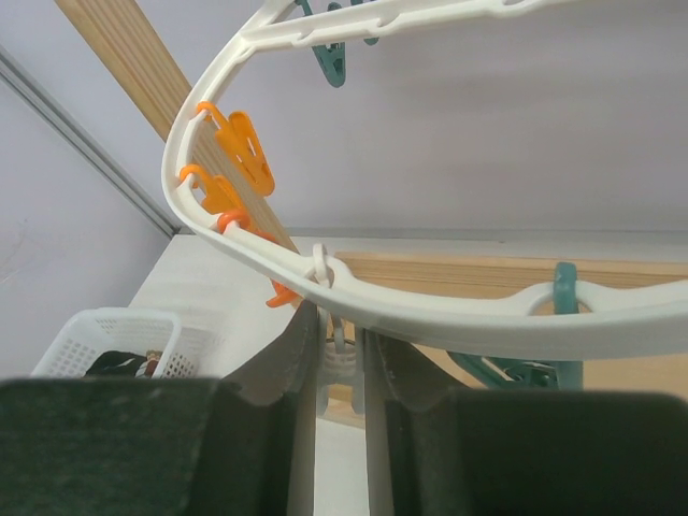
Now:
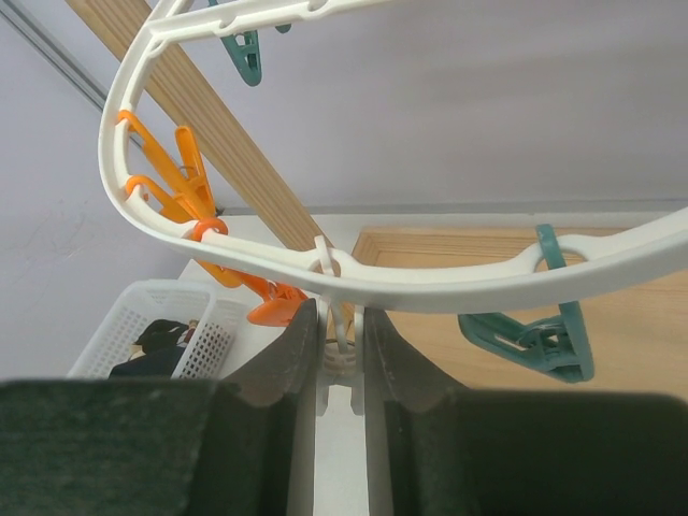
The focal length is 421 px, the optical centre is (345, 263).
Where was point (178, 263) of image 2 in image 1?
[127, 292]
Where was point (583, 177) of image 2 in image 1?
[552, 208]
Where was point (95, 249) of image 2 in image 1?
[34, 274]
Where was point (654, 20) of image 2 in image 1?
[626, 68]
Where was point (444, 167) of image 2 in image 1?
[419, 194]
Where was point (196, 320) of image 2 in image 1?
[155, 351]
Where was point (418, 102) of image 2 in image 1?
[398, 130]
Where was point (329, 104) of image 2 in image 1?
[305, 128]
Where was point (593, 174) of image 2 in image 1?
[562, 205]
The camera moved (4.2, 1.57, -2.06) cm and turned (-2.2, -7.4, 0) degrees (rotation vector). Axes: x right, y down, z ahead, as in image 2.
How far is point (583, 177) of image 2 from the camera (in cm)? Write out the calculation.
Same point in image 1: (552, 208)
Lens distortion: small
With the camera's turn undone = (552, 208) rotated by (2.2, 7.4, 0) degrees = (626, 187)
Parallax in x = 626 - 583 = 43 px
Pixels from centre = 626 - 345 = 281 px
Depth = (focal length * move right - pixels from centre * move ahead) / parallax = (421 * 4.2 - 281 * (-2.06)) / 43 = (1768.2 - (-578.86)) / 43 = 2347.06 / 43 = 54.6 cm
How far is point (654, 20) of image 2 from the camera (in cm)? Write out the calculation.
Same point in image 1: (626, 68)
Lens distortion: small
With the camera's turn undone = (626, 68) rotated by (2.2, 7.4, 0) degrees = (720, 26)
Parallax in x = 720 - 654 = 66 px
Pixels from centre = 720 - 345 = 375 px
Depth = (focal length * move right - pixels from centre * move ahead) / parallax = (421 * 4.2 - 375 * (-2.06)) / 66 = (1768.2 - (-772.5)) / 66 = 2540.7 / 66 = 38.5 cm
